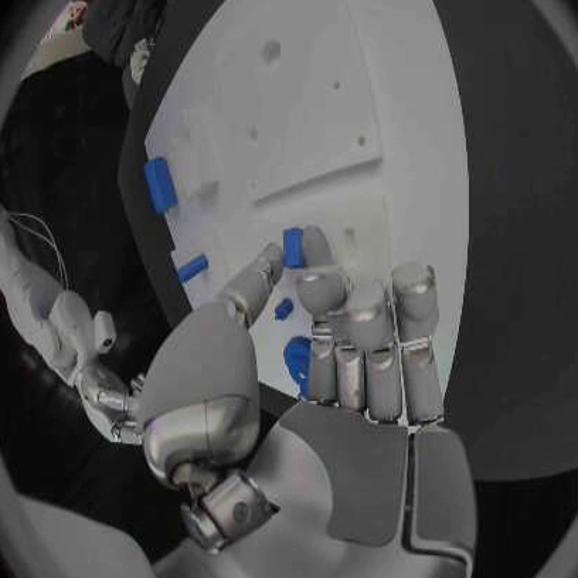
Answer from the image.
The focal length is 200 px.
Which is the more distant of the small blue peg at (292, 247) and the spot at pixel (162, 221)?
The spot at pixel (162, 221)

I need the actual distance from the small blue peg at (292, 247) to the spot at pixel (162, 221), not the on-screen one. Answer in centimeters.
Roughly 33.5 cm

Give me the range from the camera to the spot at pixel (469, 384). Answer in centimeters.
Roughly 11.8 cm

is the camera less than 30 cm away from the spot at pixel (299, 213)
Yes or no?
Yes

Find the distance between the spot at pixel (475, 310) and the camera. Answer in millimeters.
Roughly 99 mm

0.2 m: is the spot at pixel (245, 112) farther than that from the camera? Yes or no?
No

